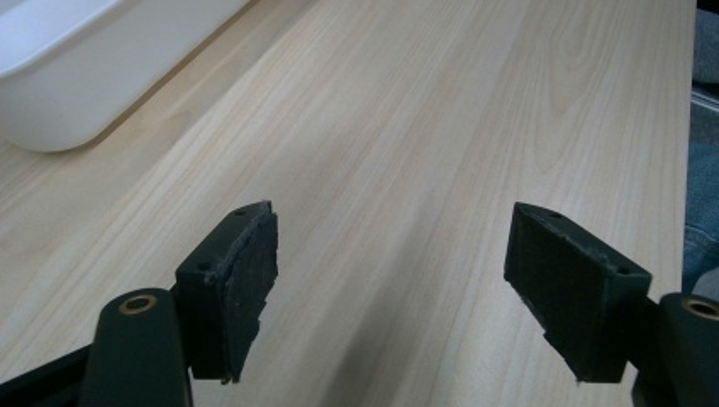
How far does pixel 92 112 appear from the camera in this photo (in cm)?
15.5

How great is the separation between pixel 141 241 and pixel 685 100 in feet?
0.964

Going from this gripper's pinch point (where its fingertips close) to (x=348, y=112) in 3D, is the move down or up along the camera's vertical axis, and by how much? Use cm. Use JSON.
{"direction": "up", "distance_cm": 5.4}

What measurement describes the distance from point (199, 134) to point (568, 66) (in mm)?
210

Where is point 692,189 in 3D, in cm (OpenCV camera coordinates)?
(26.0, -1.2, 28.5)

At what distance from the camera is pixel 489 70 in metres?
0.210

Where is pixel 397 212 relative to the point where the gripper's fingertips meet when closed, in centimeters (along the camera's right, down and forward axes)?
(0.7, -0.3, 5.1)

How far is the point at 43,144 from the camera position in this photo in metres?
0.153

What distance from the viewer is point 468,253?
15.7 cm

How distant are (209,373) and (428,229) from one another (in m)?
0.112

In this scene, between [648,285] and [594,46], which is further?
[594,46]

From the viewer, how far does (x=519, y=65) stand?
0.215 meters

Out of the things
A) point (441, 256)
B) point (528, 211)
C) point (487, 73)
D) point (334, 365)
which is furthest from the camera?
point (487, 73)

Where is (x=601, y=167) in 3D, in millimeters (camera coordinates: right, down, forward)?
(122, -19, 184)

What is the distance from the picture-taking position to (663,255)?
164mm

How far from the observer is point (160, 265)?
0.146 metres

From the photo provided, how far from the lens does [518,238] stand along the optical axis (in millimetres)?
96

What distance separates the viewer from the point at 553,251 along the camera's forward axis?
0.273 feet

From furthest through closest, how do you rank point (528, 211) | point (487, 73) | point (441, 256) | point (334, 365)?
point (487, 73) → point (441, 256) → point (334, 365) → point (528, 211)

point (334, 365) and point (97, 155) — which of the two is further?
point (97, 155)

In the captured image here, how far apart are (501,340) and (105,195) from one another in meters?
0.174

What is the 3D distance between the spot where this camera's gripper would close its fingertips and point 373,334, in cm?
5.0

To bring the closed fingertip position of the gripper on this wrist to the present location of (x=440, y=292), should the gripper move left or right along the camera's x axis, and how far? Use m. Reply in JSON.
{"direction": "right", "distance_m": 0.023}

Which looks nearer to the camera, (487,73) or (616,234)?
(616,234)

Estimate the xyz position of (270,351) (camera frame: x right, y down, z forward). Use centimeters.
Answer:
(-3.3, 5.4, 13.4)

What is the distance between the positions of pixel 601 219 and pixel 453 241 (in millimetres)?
73

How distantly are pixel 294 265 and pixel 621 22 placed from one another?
0.860 feet
